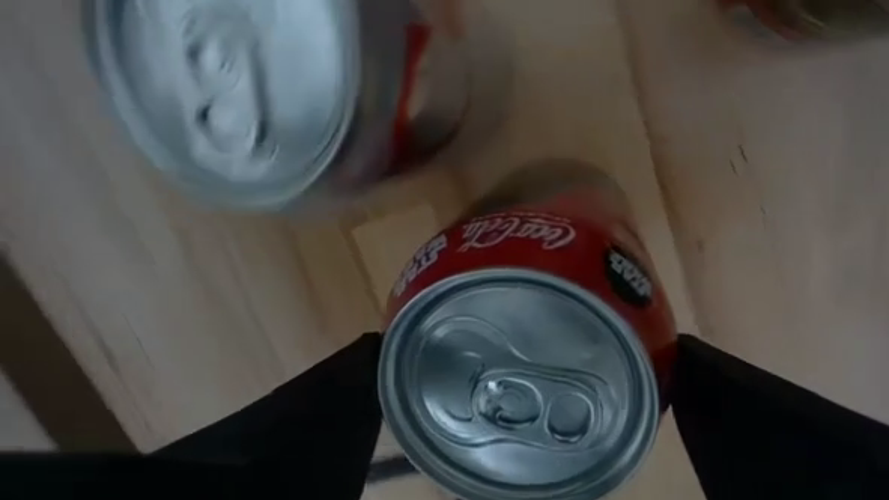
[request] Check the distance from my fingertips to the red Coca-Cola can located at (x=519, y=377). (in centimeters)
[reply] Approximately 2.0 cm
